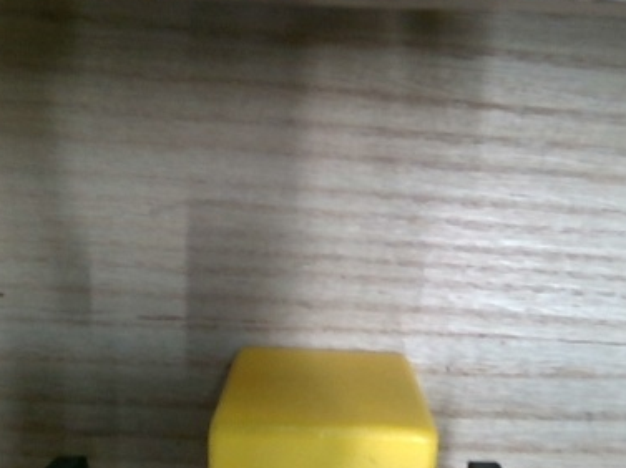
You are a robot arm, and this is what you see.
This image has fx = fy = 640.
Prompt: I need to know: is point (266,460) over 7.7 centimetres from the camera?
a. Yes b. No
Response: a.

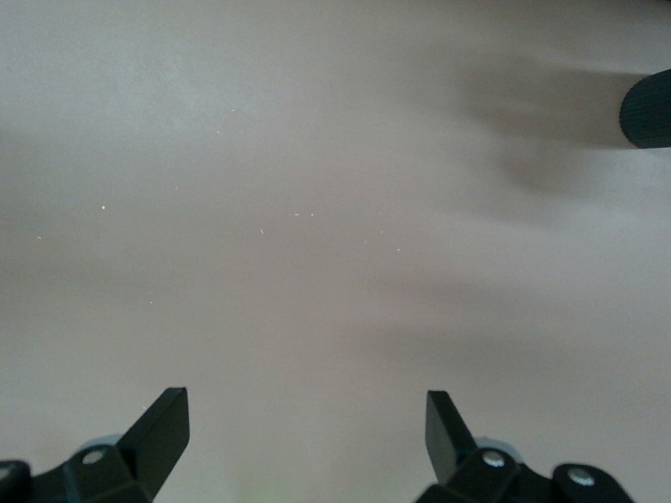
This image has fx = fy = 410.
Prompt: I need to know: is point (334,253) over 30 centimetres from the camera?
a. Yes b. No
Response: a.

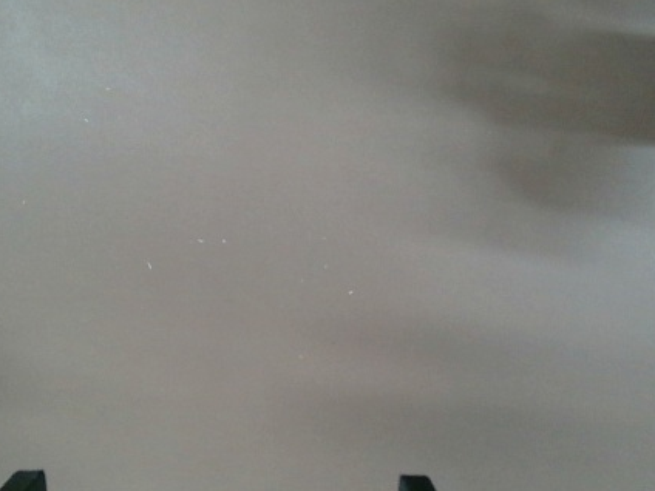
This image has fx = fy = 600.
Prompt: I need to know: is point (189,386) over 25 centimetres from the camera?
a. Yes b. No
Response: a.

